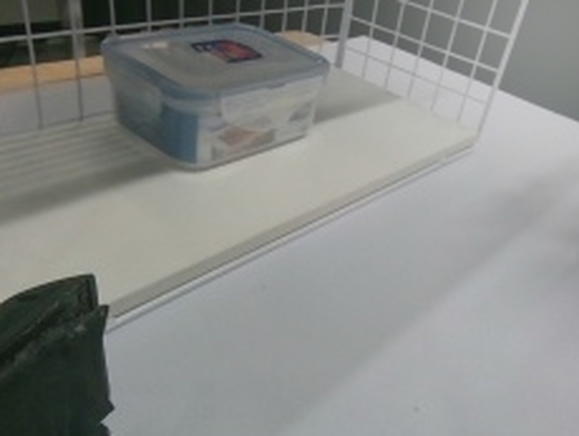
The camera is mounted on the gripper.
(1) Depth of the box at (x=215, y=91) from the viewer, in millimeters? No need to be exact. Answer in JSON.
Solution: {"value_mm": 290}
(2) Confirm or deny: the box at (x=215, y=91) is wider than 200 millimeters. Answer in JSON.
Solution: {"value": false}
